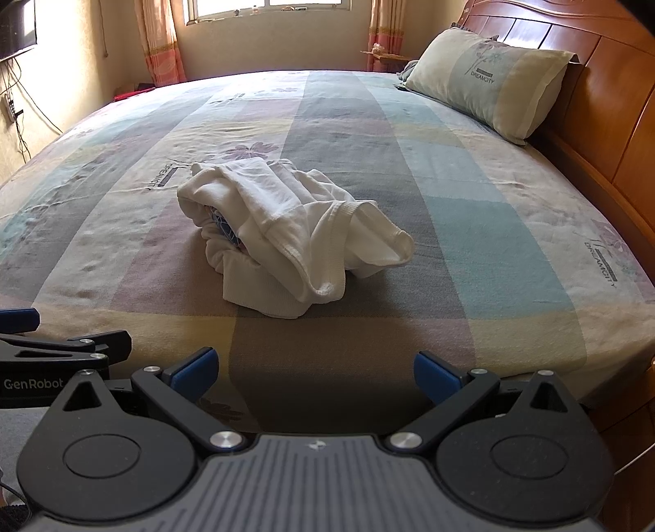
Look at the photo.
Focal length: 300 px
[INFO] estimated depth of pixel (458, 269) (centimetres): 34.2
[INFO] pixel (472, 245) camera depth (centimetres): 37.2
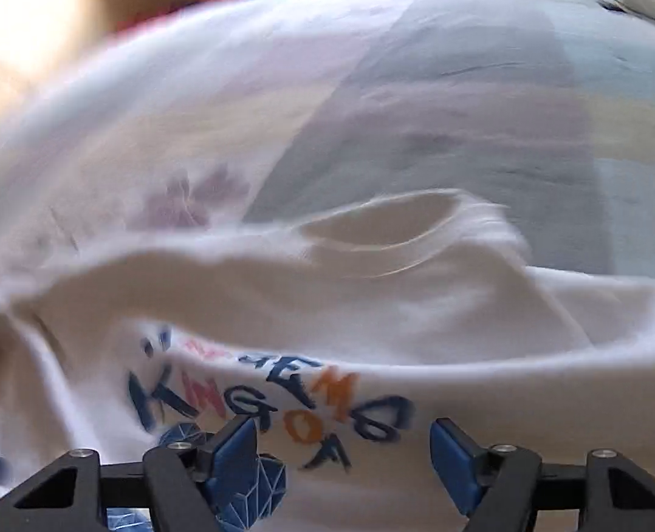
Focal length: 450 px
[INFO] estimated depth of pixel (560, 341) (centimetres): 13.7
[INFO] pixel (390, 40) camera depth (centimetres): 47.5
